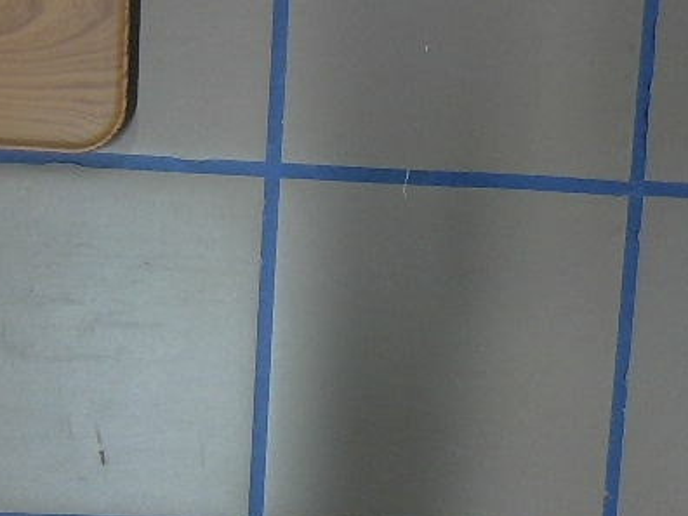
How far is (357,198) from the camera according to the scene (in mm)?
525

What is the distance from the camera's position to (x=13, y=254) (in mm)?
517

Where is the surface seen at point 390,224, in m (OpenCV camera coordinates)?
(0.030, -0.022, 0.527)

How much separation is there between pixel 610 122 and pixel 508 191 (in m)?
0.081

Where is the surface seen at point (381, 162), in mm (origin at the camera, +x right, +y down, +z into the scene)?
(24, -62, 524)

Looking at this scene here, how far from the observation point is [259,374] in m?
0.530

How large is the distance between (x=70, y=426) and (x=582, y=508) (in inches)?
13.68

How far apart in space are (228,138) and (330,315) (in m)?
0.133

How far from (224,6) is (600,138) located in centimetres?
25.8

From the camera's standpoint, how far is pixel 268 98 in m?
0.518

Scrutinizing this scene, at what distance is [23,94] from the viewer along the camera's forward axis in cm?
50.9

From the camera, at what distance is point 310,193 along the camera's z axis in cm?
52.3

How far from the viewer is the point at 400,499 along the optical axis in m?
0.540

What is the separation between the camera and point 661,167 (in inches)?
20.95

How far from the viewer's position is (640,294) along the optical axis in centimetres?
53.7

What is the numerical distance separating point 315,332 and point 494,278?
12.4cm

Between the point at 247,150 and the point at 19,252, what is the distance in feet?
0.528

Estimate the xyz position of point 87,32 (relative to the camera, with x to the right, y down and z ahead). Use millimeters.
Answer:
(-162, -143, 508)
